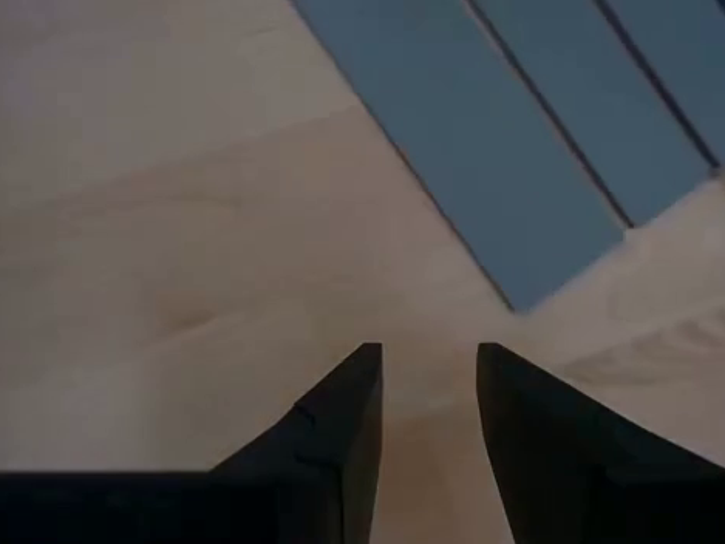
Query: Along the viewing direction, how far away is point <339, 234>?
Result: The z-distance from the camera to point <339, 234> is 0.142 m.
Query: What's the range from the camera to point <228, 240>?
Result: The depth of point <228, 240> is 0.139 m.
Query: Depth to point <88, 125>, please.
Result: The z-distance from the camera to point <88, 125> is 0.137 m.
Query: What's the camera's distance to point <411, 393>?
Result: In this image, the depth of point <411, 393> is roughly 0.141 m.
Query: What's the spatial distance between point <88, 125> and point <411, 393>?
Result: The segment joining point <88, 125> and point <411, 393> has a length of 0.115 m.
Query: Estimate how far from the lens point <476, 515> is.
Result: In camera coordinates, point <476, 515> has a depth of 0.142 m.
